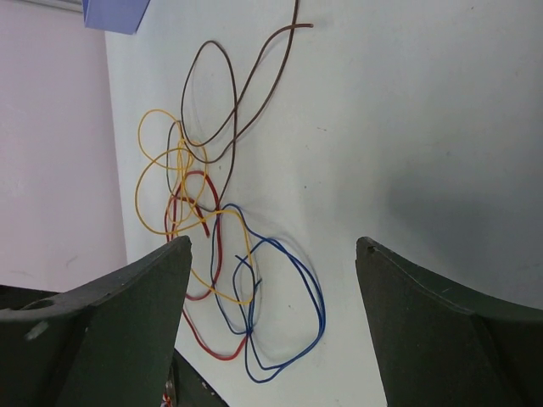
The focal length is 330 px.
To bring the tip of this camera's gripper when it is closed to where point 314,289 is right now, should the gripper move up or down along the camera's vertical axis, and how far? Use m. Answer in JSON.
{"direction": "down", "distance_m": 0.036}

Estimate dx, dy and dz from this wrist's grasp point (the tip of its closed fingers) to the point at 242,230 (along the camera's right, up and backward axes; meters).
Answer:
(-0.027, -0.004, -0.134)

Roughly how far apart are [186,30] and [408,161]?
30.7cm

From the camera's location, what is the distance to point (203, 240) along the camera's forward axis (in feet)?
1.184

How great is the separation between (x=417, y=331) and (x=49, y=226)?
0.866 m

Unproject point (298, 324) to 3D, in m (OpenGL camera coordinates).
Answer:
(0.016, -0.081, -0.227)

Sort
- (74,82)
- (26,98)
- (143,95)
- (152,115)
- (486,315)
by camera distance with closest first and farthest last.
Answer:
(486,315), (152,115), (143,95), (26,98), (74,82)

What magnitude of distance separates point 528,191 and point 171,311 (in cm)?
13.0

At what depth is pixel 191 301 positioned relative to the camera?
0.415 metres

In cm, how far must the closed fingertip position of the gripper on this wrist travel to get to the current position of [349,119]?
7.7

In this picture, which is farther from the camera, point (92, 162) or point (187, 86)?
point (92, 162)

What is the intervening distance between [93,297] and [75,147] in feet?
2.765

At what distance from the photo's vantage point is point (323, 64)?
0.606ft

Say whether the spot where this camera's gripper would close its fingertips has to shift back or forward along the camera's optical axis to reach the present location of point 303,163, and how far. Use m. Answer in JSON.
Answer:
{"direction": "forward", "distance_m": 0.058}

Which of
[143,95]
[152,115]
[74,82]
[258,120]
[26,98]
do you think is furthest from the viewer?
[74,82]

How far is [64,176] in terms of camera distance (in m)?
0.771

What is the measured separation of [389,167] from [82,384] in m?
0.139

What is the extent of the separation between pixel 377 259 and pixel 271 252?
0.452 ft

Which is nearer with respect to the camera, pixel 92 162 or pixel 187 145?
pixel 187 145

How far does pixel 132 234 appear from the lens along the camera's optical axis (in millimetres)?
709

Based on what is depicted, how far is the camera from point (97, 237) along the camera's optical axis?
0.804 metres

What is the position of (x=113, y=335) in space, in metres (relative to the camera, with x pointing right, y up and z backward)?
(-0.038, -0.031, -0.078)

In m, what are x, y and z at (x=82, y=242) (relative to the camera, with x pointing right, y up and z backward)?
(-0.461, -0.089, -0.786)

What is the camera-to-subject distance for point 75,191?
2.561 feet

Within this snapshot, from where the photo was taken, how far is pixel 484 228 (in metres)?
0.122

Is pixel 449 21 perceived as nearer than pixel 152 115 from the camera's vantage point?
Yes

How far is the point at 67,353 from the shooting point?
61 millimetres
